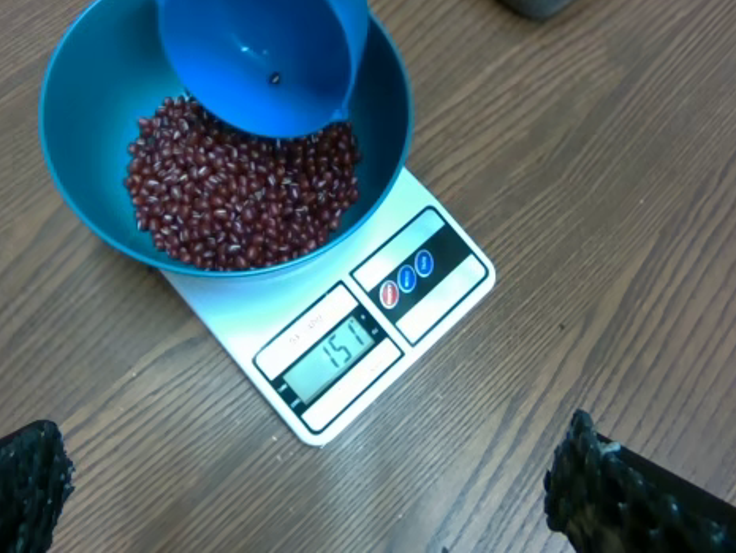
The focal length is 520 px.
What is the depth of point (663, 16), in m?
0.40
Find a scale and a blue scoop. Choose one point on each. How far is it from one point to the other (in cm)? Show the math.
Scale: pixel (325, 325), depth ≈ 28.9 cm
Blue scoop: pixel (261, 38), depth ≈ 23.1 cm
Offset in the image plane ≈ 13.8 cm
Depth offset = 28.9 − 23.1 = 5.8 cm
Total distance = √(offset in the image plane² + depth offset²) = √(13.8² + 5.8²) = 15.0 cm
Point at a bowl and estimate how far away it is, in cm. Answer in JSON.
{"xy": [111, 76], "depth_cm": 26.7}
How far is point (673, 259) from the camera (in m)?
0.33
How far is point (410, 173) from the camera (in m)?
0.34
